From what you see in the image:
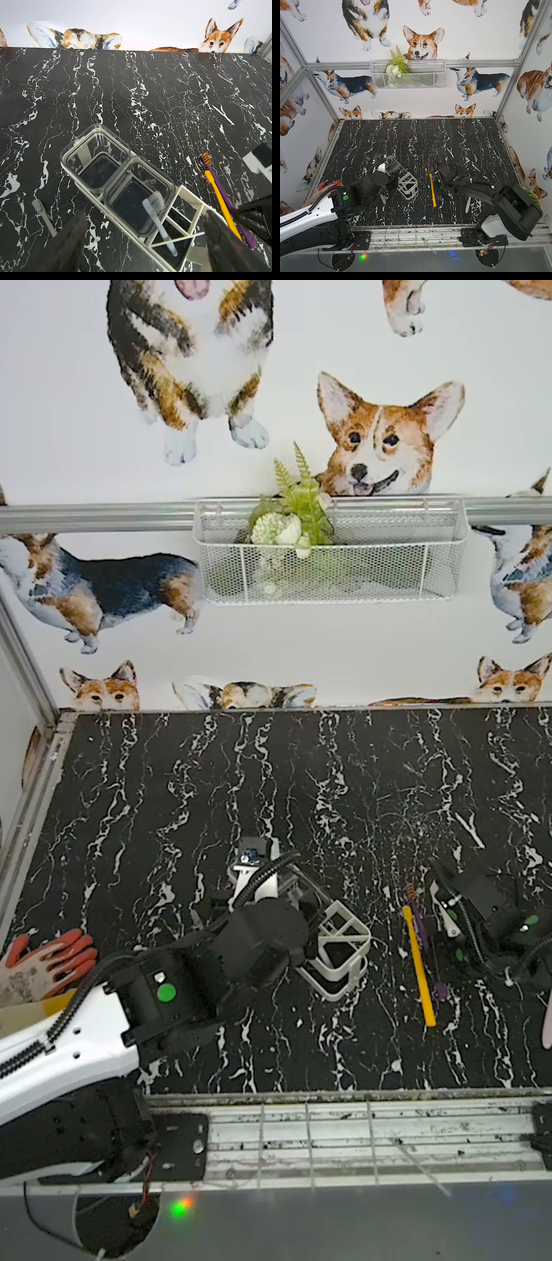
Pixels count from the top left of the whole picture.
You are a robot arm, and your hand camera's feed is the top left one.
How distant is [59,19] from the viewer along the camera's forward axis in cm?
48.3

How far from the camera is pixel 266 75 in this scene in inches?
21.71

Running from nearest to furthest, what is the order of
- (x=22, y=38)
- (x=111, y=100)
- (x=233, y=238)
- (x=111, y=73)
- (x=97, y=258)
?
(x=233, y=238) → (x=97, y=258) → (x=111, y=100) → (x=111, y=73) → (x=22, y=38)

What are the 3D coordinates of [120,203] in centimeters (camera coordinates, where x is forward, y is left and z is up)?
(27.7, 2.7, -11.3)

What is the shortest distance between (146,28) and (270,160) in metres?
0.53

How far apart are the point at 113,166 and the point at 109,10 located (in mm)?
460

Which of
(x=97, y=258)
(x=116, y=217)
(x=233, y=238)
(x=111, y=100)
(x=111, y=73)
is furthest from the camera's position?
(x=111, y=73)

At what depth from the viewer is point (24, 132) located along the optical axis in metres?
0.34

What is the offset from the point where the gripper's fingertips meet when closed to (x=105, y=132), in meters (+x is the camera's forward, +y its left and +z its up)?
(0.157, 0.056, 0.054)

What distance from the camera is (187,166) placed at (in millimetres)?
335

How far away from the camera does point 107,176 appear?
1.002 ft

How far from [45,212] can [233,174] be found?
1.251ft

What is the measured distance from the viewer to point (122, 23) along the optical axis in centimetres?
51.2

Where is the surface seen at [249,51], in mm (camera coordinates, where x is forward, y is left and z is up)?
(653, -521, 364)

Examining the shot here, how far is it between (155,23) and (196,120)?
0.36 meters

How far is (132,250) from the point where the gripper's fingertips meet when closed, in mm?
203

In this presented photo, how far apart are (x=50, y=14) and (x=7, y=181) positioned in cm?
45.7

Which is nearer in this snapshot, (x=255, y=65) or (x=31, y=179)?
(x=31, y=179)

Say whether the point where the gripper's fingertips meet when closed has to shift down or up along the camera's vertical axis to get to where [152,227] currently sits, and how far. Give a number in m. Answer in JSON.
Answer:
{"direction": "down", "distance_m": 0.048}

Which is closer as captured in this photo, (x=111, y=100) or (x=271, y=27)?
(x=111, y=100)

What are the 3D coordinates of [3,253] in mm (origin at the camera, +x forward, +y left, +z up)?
(242, 195, -163)

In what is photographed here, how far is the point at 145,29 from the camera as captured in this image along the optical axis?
534 mm

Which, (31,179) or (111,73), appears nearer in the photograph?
(31,179)

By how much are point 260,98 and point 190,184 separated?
40.2cm

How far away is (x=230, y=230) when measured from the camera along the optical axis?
74mm

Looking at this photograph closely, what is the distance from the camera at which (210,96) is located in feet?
1.51

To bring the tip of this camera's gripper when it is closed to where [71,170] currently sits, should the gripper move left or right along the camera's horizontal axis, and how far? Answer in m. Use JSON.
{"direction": "left", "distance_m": 0.094}
